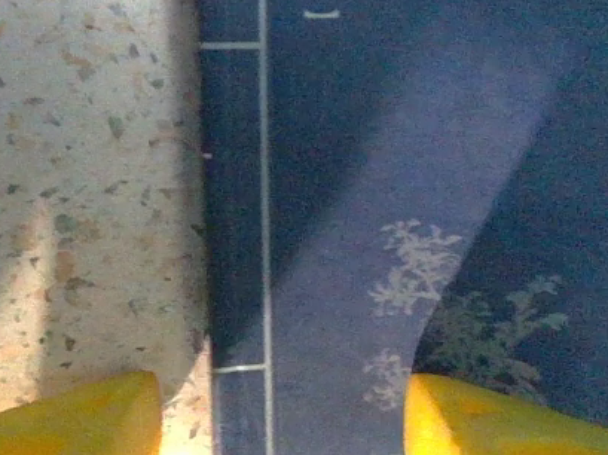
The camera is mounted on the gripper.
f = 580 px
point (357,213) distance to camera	9 centimeters
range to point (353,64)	9 centimeters
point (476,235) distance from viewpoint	10 centimeters
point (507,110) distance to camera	9 centimeters
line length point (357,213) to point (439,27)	3 centimeters
